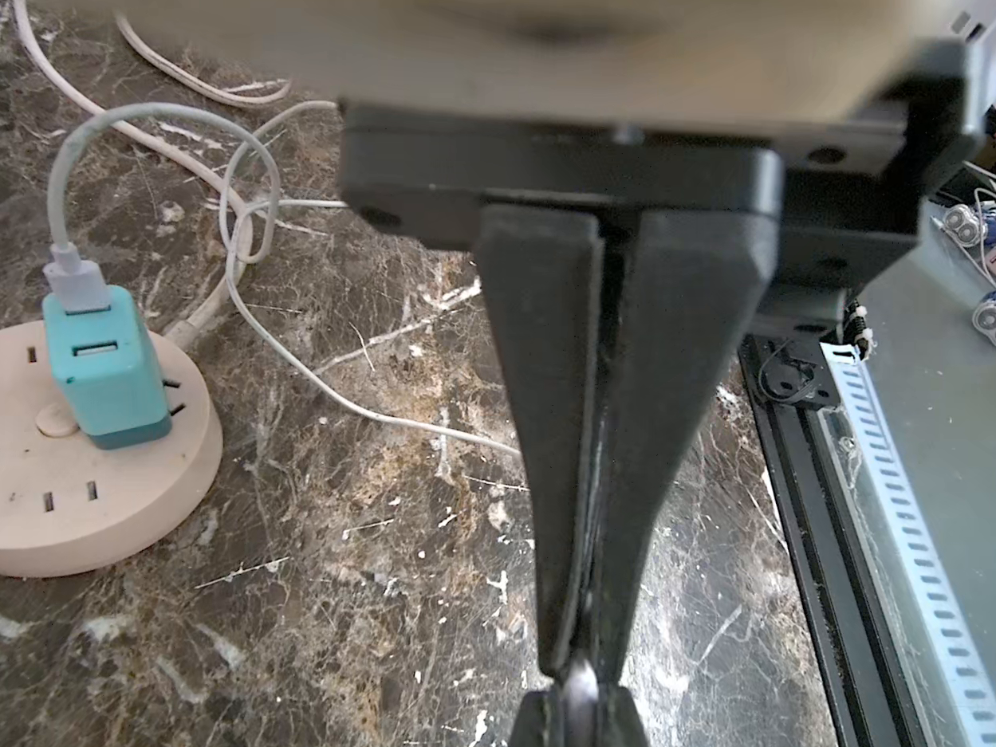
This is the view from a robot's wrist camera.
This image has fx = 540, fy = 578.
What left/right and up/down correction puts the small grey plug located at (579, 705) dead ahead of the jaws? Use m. right 0.000, up 0.003
